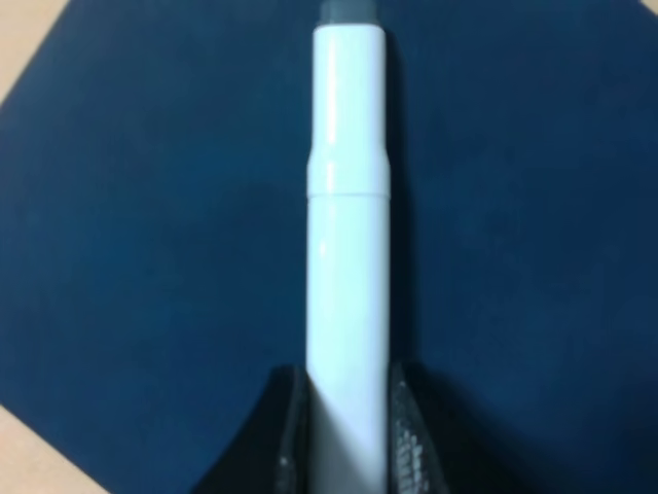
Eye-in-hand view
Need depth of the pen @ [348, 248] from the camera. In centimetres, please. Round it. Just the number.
11
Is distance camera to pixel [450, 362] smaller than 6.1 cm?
no
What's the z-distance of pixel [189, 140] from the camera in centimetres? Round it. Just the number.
13
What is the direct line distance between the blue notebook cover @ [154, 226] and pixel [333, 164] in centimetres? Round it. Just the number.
5
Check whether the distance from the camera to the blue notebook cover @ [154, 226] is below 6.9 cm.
no
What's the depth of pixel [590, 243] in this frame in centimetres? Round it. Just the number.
13
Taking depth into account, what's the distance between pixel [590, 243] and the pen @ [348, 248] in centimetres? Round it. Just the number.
5
